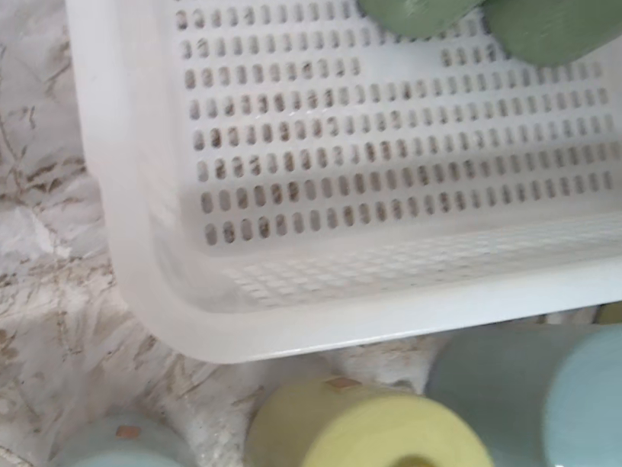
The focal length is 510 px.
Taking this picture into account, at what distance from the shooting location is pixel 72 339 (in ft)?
0.76

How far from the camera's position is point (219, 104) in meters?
0.27

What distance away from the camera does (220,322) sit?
0.509 ft

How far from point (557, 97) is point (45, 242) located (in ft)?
0.99

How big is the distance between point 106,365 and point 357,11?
0.750 ft

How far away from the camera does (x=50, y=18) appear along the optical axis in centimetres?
24.9

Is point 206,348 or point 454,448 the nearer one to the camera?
point 206,348

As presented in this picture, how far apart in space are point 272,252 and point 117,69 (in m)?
0.13

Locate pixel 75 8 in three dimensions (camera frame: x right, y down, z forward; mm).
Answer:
(-76, -67, 153)

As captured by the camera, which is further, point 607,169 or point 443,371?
point 607,169

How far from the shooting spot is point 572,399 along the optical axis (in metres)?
0.21

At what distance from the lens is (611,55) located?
0.35 meters

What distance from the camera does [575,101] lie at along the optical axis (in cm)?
34.4

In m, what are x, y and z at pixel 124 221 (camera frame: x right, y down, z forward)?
(-0.058, -0.003, 0.151)

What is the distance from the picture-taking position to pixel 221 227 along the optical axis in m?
0.26

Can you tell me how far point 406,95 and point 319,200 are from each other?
0.268 ft

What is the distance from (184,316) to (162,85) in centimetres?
14.6

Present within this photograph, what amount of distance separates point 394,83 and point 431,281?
0.15 metres

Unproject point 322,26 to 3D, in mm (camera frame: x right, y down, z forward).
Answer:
(3, -107, 295)

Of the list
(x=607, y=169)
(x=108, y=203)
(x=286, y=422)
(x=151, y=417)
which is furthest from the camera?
(x=607, y=169)

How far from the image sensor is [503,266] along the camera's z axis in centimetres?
20.9

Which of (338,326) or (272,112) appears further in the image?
(272,112)

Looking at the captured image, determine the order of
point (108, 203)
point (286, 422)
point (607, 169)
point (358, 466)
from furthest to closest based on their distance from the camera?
point (607, 169) > point (286, 422) > point (358, 466) > point (108, 203)
